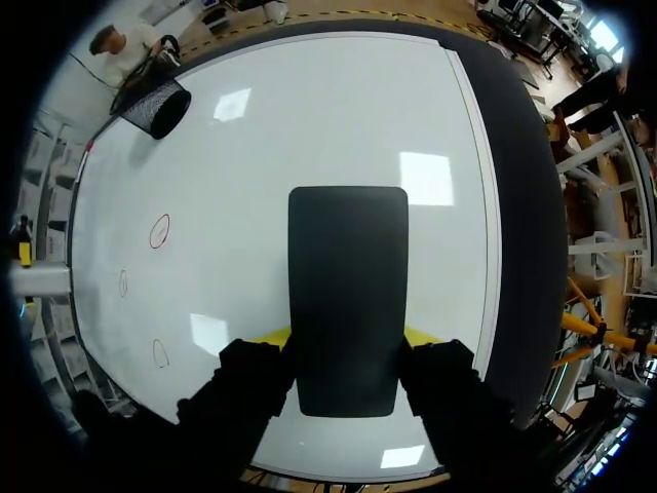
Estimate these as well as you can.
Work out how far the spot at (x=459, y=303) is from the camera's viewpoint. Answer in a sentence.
That's 159 mm.

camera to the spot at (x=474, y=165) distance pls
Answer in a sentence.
The camera is 163 mm from the spot at (x=474, y=165).

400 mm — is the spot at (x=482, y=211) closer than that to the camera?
Yes

